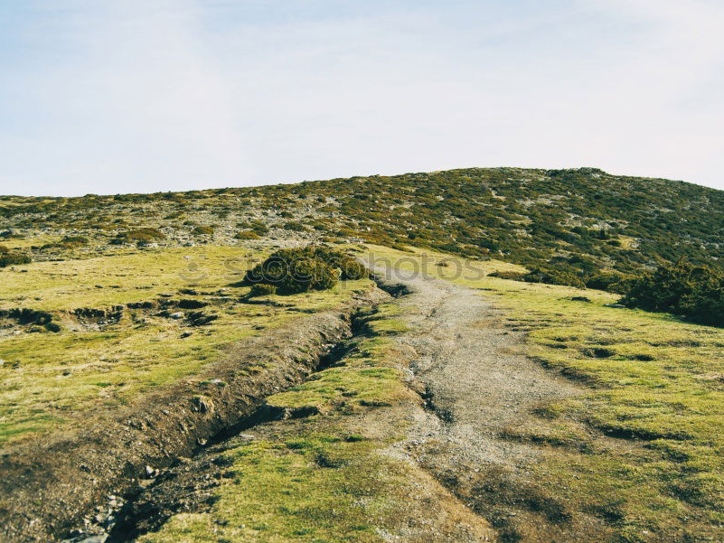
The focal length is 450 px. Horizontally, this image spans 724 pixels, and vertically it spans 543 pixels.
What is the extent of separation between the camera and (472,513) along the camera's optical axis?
910 cm

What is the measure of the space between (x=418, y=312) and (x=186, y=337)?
12820 millimetres

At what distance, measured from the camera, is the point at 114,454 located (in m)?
11.7

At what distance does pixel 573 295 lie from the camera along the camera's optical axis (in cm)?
3095

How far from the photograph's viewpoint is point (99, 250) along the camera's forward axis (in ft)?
131

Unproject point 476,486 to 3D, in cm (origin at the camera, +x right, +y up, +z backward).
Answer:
(246, -467, -994)

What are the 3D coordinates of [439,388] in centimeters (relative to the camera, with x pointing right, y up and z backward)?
(261, -400, -1552)

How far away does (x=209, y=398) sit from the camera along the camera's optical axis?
14.9 meters

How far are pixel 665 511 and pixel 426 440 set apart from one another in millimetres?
5110

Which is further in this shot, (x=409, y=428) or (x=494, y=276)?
(x=494, y=276)

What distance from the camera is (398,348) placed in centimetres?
1979

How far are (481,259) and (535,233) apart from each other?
2174 cm

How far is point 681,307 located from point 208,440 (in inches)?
941

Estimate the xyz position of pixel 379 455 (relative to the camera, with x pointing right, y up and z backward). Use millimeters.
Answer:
(393, -4490, -10989)

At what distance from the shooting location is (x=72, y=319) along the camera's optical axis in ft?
74.3

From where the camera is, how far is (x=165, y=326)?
23.0 m

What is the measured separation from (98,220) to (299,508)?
55.2 metres

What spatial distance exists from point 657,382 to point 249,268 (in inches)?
1133

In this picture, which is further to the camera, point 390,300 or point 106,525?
point 390,300

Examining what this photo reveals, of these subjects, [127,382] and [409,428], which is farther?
[127,382]

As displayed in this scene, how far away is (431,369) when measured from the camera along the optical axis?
1744 cm

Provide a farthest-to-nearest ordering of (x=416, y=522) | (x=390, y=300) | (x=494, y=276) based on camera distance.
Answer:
(x=494, y=276)
(x=390, y=300)
(x=416, y=522)

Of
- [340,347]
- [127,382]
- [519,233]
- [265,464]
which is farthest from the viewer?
[519,233]
